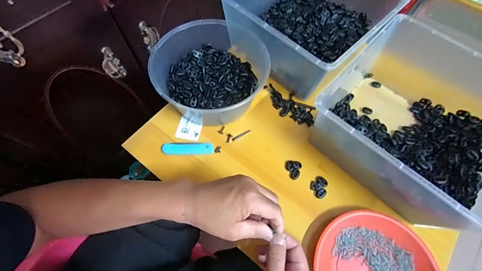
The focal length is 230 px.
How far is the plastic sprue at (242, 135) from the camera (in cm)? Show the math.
Opposite edges: (231, 140), (250, 129)
Actual size ≈ 4.5 cm
Size in the image = √((250 - 231)² + (140 - 129)²) = 22 px
Depth = focal length × actual size / size in the image = 230 × 4.5 / 22 = 47.0 cm
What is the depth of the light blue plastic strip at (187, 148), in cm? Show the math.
Opposite edges: (160, 148), (214, 148)
Actual size ≈ 10.8 cm
Size in the image = 214 - 160 = 54 px
Depth = focal length × actual size / size in the image = 230 × 10.8 / 54 = 46.0 cm
